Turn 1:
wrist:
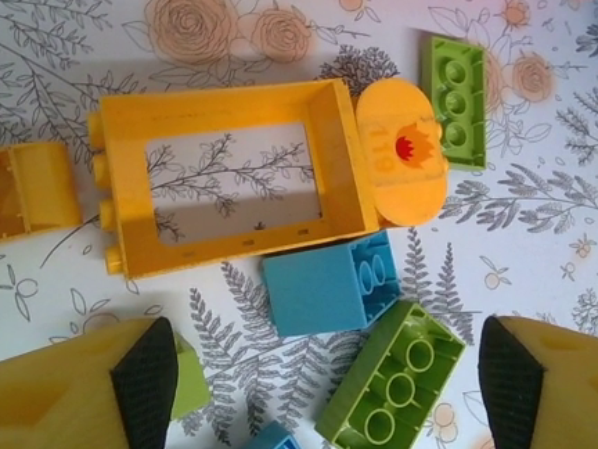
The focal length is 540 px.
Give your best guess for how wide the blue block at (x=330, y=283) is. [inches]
1.3 in
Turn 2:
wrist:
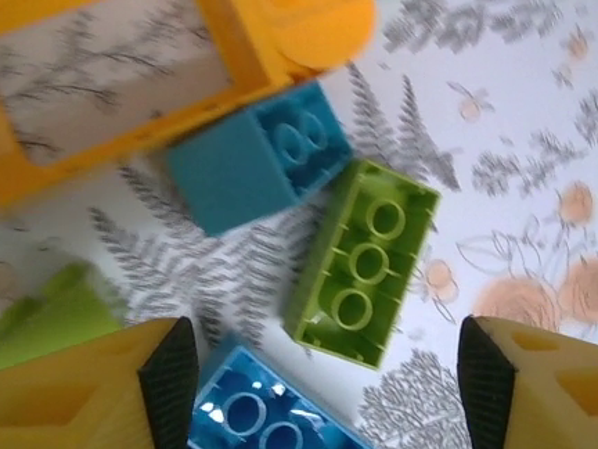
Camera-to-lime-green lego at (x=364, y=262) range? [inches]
7.4 in
